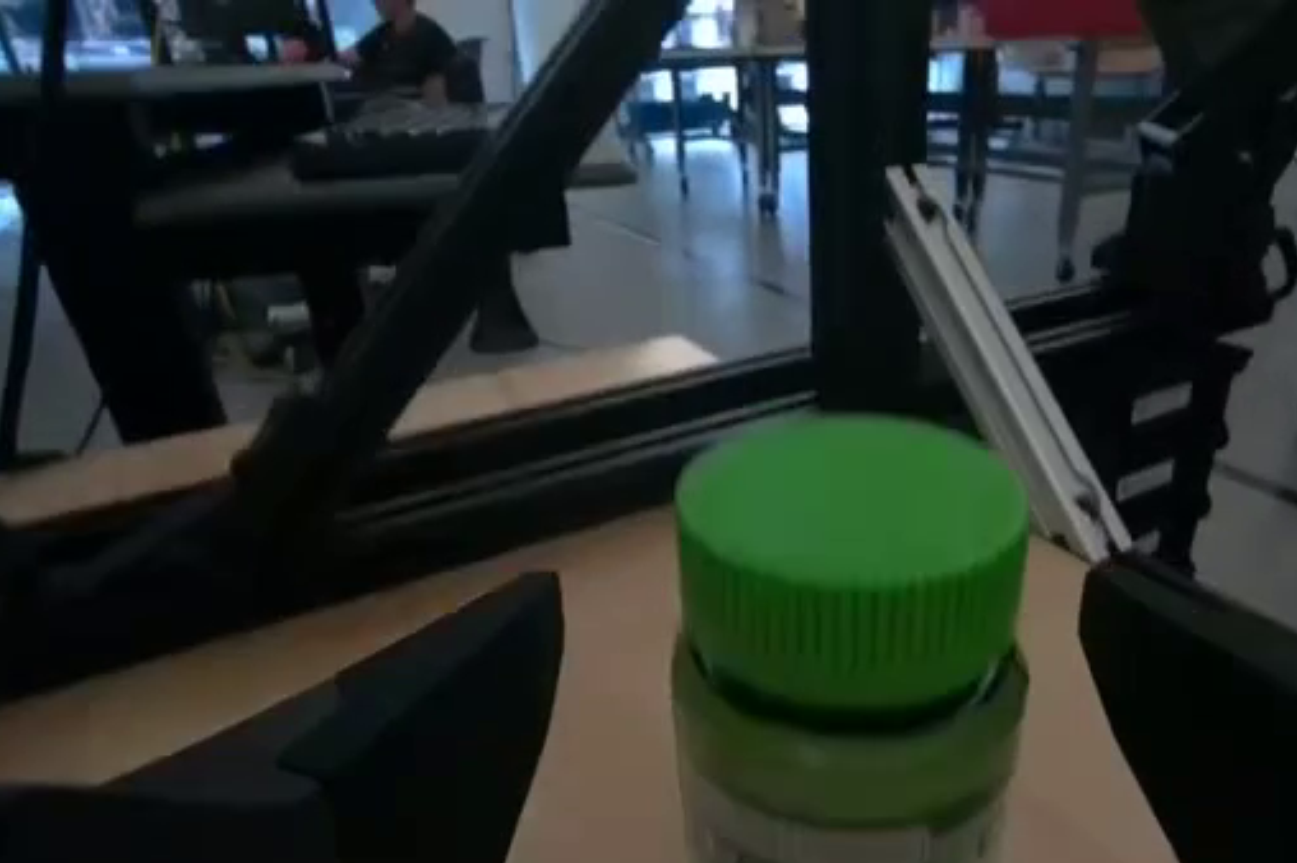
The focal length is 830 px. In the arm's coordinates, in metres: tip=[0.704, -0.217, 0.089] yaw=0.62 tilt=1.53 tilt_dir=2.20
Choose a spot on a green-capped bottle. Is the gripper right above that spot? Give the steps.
Green-capped bottle: pixel (851, 575)
Going straight down, the gripper lands at: (826, 611)
Offset right in the picture ~ 0.002 m
Offset up in the picture ~ -0.021 m, after correcting for the viewing angle (in raw pixels, the point is above the landing spot)
Picture right, in the arm's axes = (cos(yaw), sin(yaw)) = (cos(0.62), sin(0.62)) = (0.814, 0.581)
Picture up, in the arm's axes = (-sin(yaw), cos(yaw)) = (-0.581, 0.814)
Move = offset right * picture right + offset up * picture up = 0.002 * (0.814, 0.581) + (-0.021) * (-0.581, 0.814) = (0.014, -0.016) m
Goal = tip + move = (0.704, -0.217) + (0.014, -0.016) = (0.718, -0.233) m
Length of the move = sqrt(0.014**2 + (-0.016)**2) = 0.021 m
Lined up (within 0.02 m)? 0.021 >= 0.02, so no
